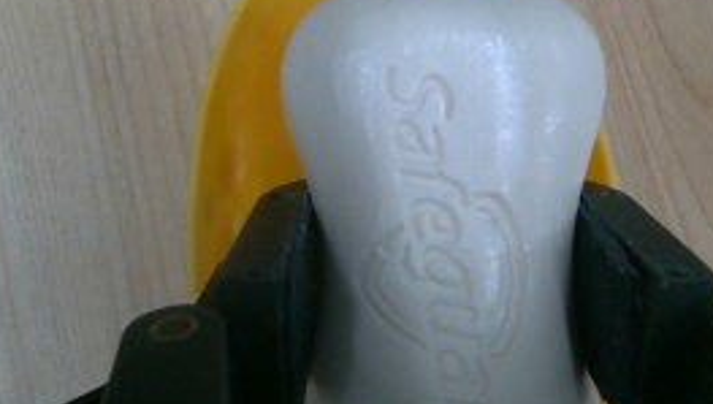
Input: Can you tell me whether the spot at pixel (x=611, y=272) or the spot at pixel (x=687, y=1) is closer to the camera?
(A) the spot at pixel (x=687, y=1)
(B) the spot at pixel (x=611, y=272)
Output: (B) the spot at pixel (x=611, y=272)
Input: dist the spot at pixel (x=611, y=272) to the spot at pixel (x=288, y=348)?
(A) 0.005 meters
(B) 0.011 meters
(C) 0.041 meters
(D) 0.021 meters
Output: (C) 0.041 meters
Input: Pick the farther one: the spot at pixel (x=120, y=123) or the spot at pixel (x=283, y=321).
(A) the spot at pixel (x=283, y=321)
(B) the spot at pixel (x=120, y=123)
Output: (B) the spot at pixel (x=120, y=123)
Input: Is the spot at pixel (x=212, y=348) located more distant from the camera compared to the spot at pixel (x=55, y=351)?
(A) Yes
(B) No
Output: (B) No
Input: Can you measure the spot at pixel (x=687, y=1) to the spot at pixel (x=120, y=123)?
(A) 0.545 meters
(B) 0.163 meters
(C) 0.298 meters
Output: (B) 0.163 meters
